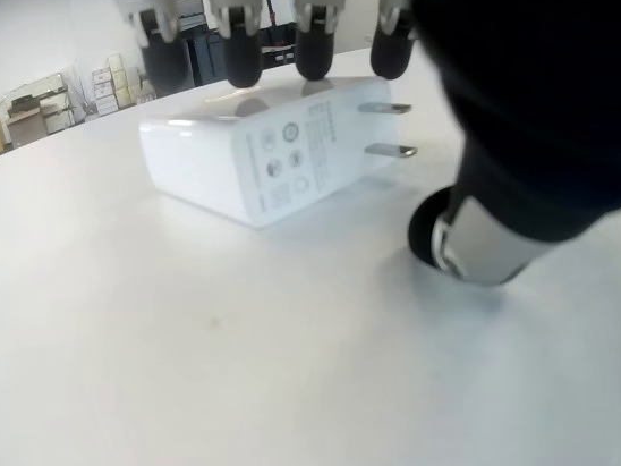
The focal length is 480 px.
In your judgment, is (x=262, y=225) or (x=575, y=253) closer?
(x=575, y=253)

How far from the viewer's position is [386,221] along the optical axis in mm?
113

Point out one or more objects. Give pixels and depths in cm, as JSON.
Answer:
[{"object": "white charger", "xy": [265, 159], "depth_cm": 11.7}]

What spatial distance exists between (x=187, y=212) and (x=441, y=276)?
83 mm

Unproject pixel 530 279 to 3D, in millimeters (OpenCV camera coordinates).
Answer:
(41, 9, 81)

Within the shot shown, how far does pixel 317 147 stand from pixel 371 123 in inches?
0.82

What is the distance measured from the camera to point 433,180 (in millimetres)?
132

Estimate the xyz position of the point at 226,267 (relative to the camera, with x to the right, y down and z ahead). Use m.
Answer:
(-0.019, 0.008, 0.106)

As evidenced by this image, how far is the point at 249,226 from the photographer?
12.4cm

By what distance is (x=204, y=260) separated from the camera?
0.111m

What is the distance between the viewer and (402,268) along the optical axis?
0.094m

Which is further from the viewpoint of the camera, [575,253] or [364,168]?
[364,168]

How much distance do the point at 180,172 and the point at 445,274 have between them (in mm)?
88

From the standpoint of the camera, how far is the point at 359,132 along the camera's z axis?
5.27 inches

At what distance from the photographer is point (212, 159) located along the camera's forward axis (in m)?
0.120

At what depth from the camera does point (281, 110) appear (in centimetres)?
11.5
